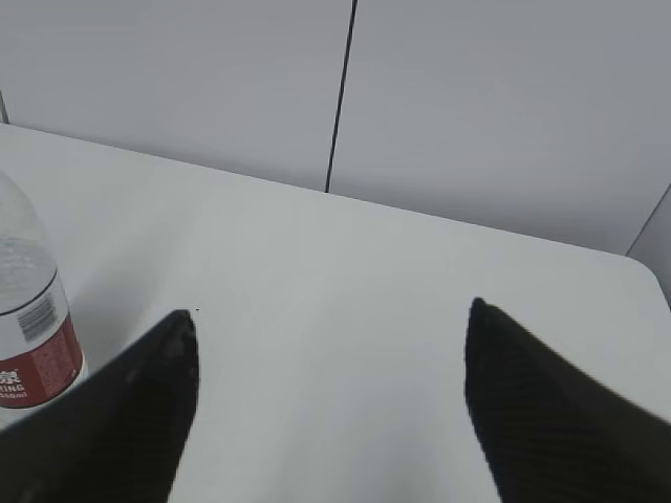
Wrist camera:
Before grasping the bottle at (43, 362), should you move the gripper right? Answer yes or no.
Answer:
no
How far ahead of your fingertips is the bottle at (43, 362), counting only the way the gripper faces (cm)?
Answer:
about 16.3 centimetres
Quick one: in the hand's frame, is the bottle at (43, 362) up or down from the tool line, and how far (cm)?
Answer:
down by 13.2 centimetres
